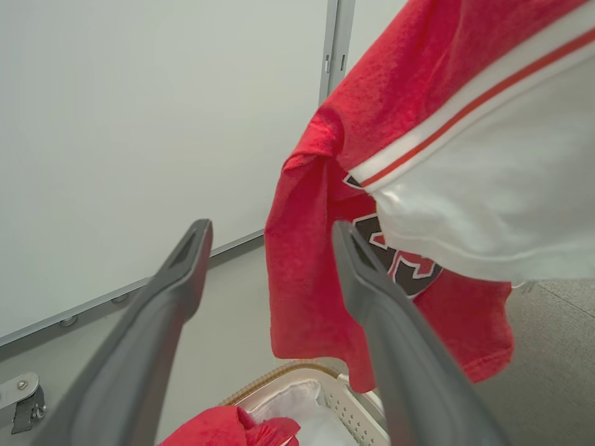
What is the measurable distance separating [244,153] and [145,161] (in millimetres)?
221

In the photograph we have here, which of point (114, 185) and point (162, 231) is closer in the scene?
point (114, 185)

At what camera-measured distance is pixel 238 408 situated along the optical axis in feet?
1.198

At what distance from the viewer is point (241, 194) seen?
2.370ft

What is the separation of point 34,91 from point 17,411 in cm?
50.6

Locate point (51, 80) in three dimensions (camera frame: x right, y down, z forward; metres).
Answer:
(-0.350, -0.204, 0.377)

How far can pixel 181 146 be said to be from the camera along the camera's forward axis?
1.841ft

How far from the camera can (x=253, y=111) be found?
63.3 centimetres

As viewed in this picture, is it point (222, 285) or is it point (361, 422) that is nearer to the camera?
point (361, 422)

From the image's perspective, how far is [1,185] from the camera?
0.392 metres

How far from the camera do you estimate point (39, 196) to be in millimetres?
434

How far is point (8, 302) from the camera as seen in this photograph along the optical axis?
472 mm

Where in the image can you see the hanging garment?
(425,124)

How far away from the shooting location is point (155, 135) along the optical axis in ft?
1.695

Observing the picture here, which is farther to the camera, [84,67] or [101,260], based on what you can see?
[101,260]

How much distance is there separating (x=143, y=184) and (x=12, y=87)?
243mm

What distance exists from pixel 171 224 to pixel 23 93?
0.342 m

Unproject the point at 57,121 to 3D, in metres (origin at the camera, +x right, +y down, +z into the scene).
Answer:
(-0.362, -0.155, 0.405)
